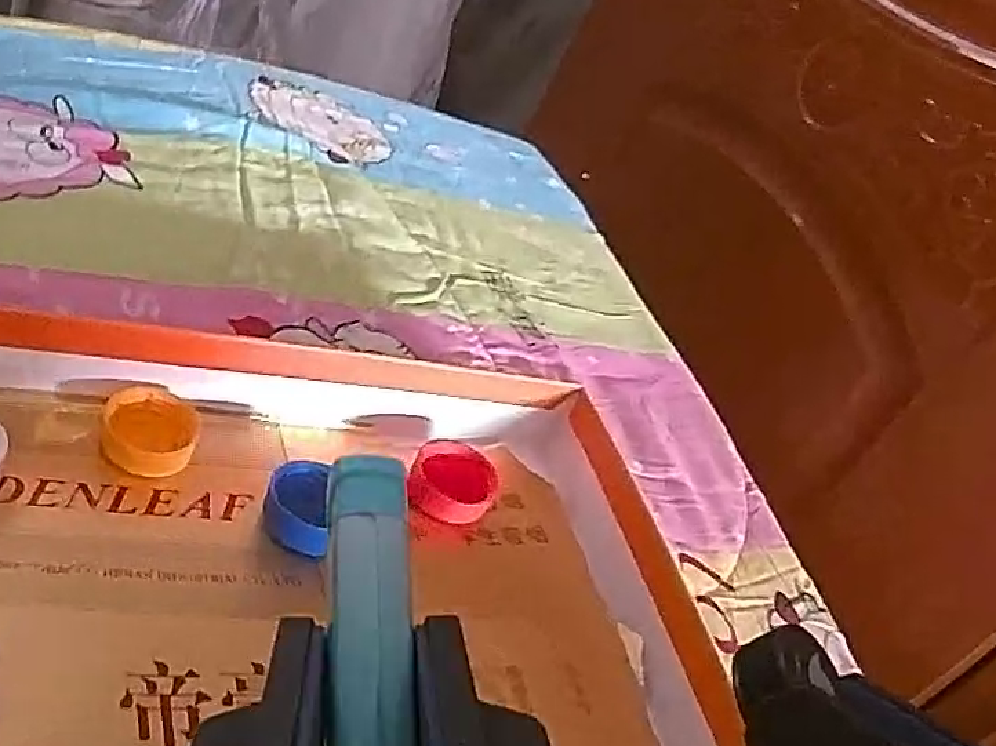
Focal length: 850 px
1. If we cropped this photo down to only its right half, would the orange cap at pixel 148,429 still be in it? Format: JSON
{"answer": "no"}
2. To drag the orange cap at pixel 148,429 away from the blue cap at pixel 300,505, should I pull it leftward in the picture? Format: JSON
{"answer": "yes"}
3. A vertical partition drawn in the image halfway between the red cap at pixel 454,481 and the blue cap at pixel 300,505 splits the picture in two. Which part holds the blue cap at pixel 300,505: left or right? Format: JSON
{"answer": "left"}
